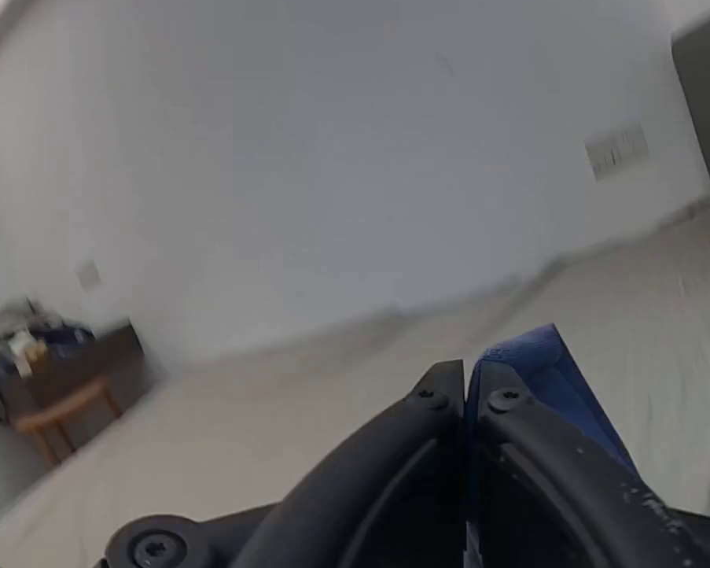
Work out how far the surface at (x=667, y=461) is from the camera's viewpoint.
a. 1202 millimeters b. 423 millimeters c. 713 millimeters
b
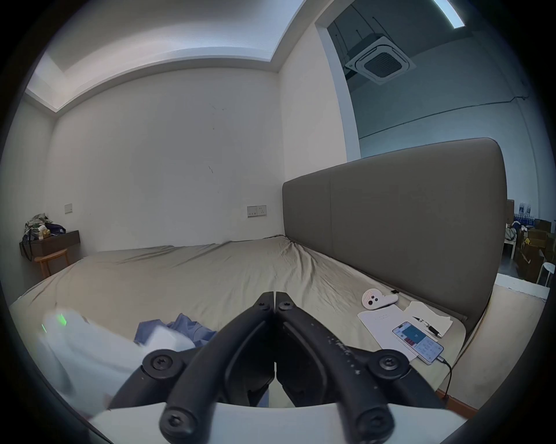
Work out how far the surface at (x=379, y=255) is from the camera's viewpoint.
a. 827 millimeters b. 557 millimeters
b
